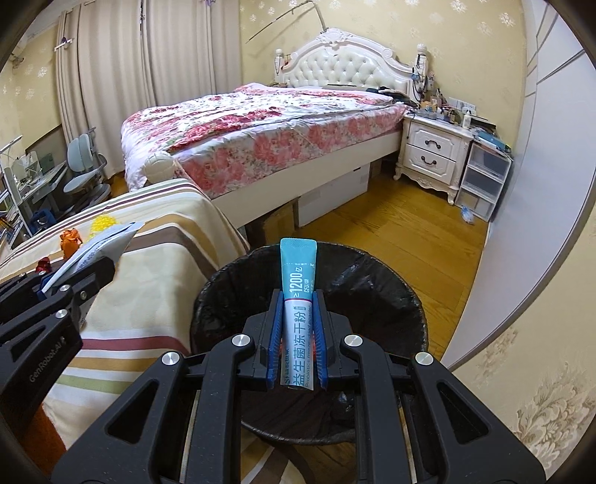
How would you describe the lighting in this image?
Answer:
Bright and fairly even
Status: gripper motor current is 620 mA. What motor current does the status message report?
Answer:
The reported motor current is 620 mA.
Find the distance between the surface at [286, 175] and the camera. Round it. Answer in a sentence.
Answer:
The surface at [286, 175] appears at a camera distance of 93cm.
Depth comparison between the black-lined trash bin at [391, 294] and the surface at [428, 228]: which is farther? Answer in a sentence.
Answer:
Given the black-lined trash bin at [391, 294] and the surface at [428, 228], the farther one from the lens is the surface at [428, 228].
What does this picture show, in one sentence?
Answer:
A black gripper holds a blue and white tube over a bin lined with a black bag in a bedroom.
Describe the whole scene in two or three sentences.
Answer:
A gripper in the foreground holds a slim blue and white tube above a black-lined bin, next to a surface covered in striped fabric with a few small colourful items on it. Behind it is a bedroom with a wooden floor, a bed with pink floral bedding and a white tufted headboard, and a white nightstand beside clear plastic drawers. Beige curtains hang at the back left, near a desk and a grey-blue chair.
